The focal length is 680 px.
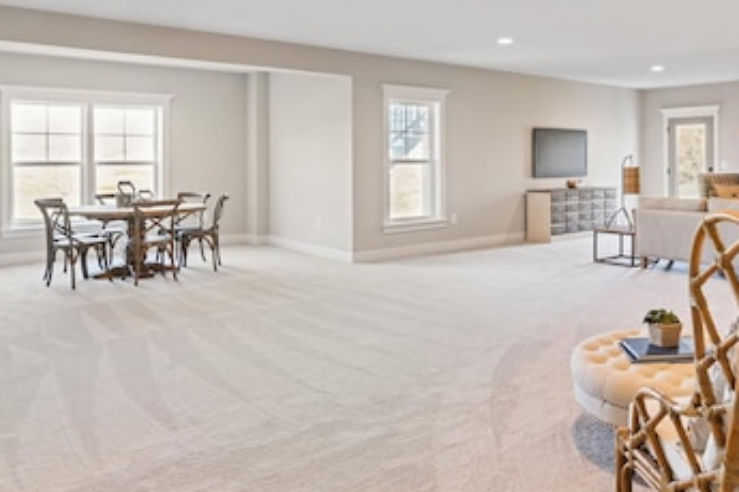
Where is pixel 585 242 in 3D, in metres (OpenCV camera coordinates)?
(3.08, -0.04, 9.30)

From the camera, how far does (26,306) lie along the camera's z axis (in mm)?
6086

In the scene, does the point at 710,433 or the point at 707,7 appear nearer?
the point at 710,433

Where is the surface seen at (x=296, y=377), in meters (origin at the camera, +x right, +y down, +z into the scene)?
(-0.37, 0.71, 3.98)

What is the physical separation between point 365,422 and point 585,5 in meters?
3.79

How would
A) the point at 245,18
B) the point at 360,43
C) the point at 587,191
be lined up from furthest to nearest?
the point at 587,191
the point at 360,43
the point at 245,18

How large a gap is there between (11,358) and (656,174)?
998 cm

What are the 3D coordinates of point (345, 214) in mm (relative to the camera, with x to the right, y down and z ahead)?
(-239, -386, 8131)

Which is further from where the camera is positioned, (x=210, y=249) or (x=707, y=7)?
(x=210, y=249)

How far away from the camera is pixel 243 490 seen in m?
2.71

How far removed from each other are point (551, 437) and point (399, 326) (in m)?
2.16

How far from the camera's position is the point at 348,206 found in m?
8.07

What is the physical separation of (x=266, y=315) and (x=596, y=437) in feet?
10.3

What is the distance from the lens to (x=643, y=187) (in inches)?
451

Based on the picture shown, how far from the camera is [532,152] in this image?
9.64m

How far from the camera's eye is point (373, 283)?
264 inches

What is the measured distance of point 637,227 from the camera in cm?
705

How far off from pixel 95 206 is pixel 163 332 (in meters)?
3.55

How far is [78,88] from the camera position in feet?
28.1

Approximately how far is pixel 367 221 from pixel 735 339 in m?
6.86

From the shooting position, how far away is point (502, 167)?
9.32 metres

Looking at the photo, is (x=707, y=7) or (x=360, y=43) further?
(x=360, y=43)

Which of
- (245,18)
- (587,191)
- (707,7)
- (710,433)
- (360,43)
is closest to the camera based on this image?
(710,433)
